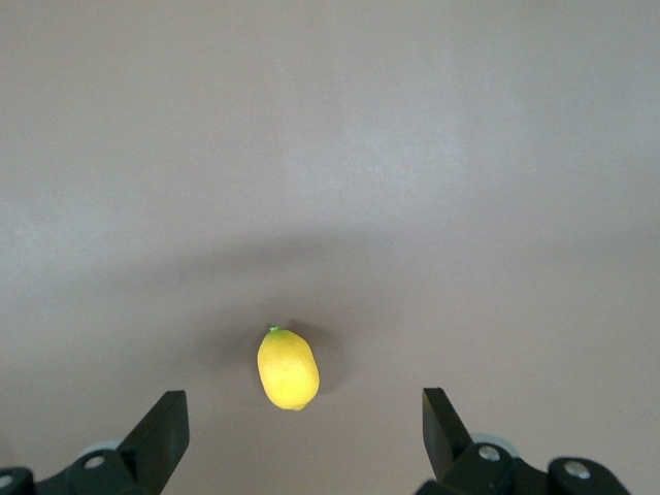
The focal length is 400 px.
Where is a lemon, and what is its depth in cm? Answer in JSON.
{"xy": [285, 358], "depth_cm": 41.4}
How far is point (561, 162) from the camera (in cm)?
43.6
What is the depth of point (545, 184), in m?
0.44
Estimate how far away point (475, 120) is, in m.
0.43
